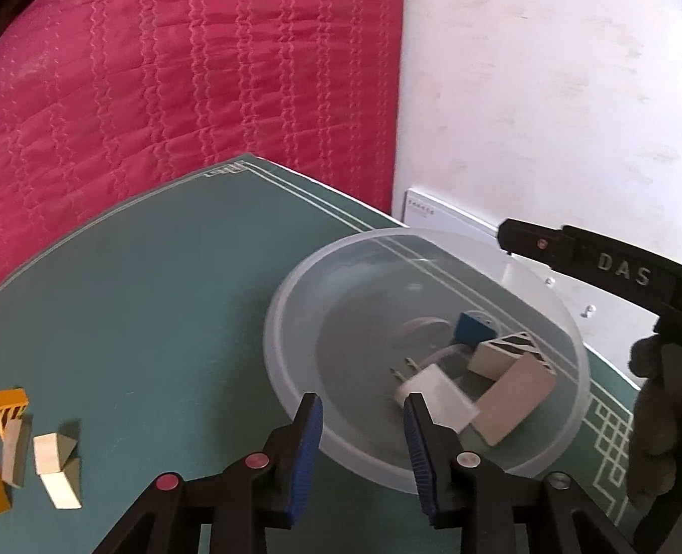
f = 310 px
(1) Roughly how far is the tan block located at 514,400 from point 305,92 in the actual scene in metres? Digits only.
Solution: 0.749
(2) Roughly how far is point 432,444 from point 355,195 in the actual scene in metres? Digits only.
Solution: 0.894
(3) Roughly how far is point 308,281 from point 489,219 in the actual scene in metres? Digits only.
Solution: 0.745
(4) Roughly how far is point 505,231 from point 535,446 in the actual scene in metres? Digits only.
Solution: 0.136
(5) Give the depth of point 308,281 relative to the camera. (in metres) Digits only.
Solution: 0.231
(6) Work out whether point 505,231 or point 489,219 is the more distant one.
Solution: point 489,219
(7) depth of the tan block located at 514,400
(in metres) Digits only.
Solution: 0.151
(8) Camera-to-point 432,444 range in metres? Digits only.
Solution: 0.078
